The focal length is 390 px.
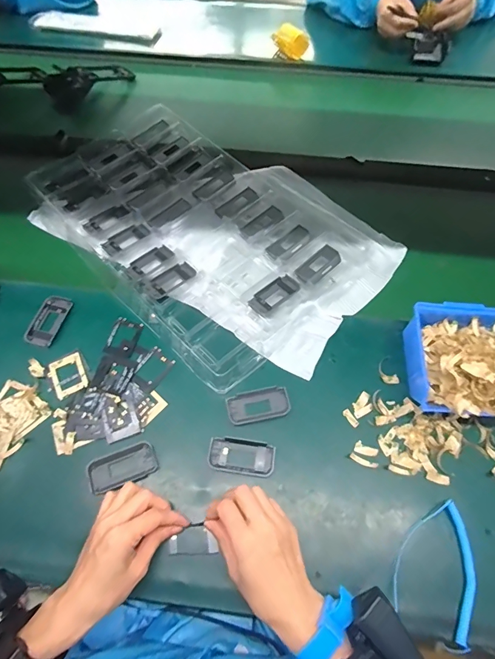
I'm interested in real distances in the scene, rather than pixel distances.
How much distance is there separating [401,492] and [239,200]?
1.582 feet

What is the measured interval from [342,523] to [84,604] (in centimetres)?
26.3

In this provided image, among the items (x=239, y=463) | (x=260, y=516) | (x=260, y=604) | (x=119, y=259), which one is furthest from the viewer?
(x=119, y=259)

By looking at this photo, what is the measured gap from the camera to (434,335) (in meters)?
0.481

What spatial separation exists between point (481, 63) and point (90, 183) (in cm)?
108.5

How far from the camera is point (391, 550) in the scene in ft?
1.348

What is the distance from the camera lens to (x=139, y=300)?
549mm

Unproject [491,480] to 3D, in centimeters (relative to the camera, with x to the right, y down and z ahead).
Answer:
(28.2, 17.5, 44.7)

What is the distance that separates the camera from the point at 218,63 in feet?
2.895

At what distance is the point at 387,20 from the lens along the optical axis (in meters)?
0.872

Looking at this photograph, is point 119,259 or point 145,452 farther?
point 119,259

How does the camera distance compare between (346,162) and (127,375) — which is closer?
(127,375)

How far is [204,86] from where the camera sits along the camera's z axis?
0.870 metres

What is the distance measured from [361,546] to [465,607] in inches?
4.25

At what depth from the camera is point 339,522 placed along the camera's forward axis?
42.4 cm

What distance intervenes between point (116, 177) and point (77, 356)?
1.109 feet

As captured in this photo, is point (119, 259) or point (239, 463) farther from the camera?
point (119, 259)

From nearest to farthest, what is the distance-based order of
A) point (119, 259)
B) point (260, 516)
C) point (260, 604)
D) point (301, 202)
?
point (260, 604), point (260, 516), point (119, 259), point (301, 202)

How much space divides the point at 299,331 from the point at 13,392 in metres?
0.378

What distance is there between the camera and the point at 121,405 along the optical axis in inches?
18.80

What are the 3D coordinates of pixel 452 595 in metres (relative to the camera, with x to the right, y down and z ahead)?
(0.206, 0.267, 0.389)

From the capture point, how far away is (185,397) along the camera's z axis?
490 millimetres

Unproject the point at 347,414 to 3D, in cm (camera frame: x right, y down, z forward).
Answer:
(12.3, 10.4, 47.4)
